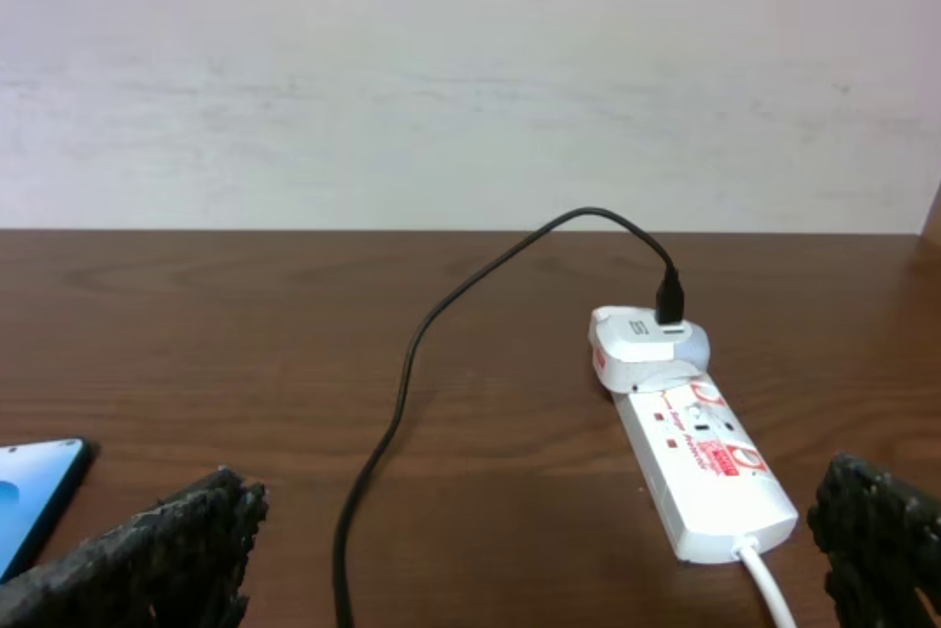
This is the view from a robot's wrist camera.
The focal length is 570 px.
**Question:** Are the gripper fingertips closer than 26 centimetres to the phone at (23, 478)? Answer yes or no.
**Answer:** No.

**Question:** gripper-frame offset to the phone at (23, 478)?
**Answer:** Left by 26.2 centimetres, down by 13.2 centimetres, forward by 15.9 centimetres.

